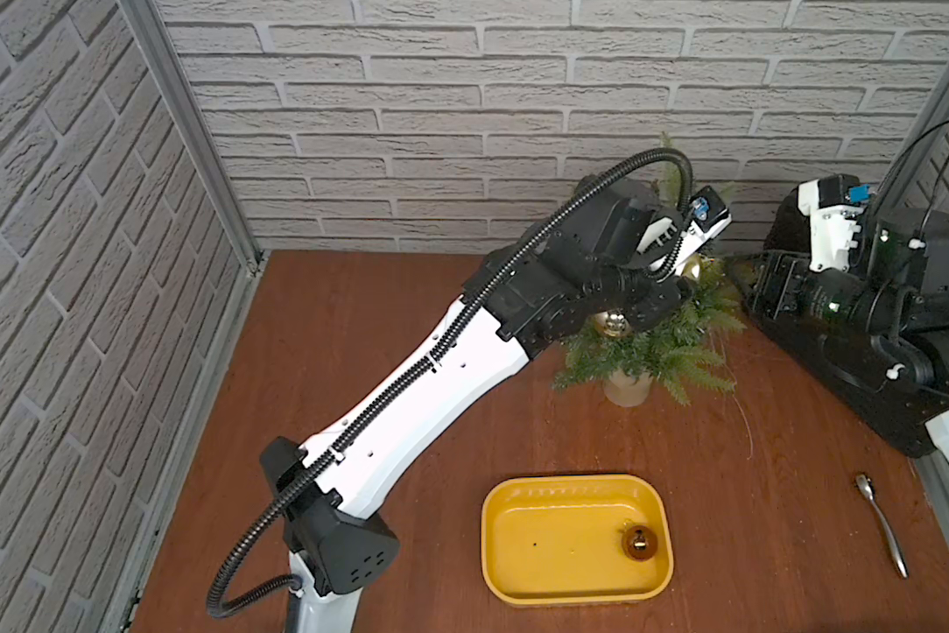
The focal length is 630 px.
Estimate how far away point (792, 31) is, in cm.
93.4
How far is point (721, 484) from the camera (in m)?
0.942
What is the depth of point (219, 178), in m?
1.100
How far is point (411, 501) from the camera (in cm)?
92.3
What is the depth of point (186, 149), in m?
1.041
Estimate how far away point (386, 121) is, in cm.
104.9
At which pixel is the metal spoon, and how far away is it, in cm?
(866, 483), 92.1 cm
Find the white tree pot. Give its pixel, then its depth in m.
(622, 392), 1.003 m
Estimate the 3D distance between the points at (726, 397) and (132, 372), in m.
0.900
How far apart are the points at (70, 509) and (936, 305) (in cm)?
95.9
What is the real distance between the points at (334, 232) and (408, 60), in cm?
39.5
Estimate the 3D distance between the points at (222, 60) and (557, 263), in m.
0.741
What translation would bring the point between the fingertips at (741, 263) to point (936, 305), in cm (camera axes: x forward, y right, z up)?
-19.8, 8.8, -5.2
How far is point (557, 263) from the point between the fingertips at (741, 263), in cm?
27.8
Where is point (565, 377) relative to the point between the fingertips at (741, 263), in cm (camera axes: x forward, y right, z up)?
22.9, -18.1, -14.8
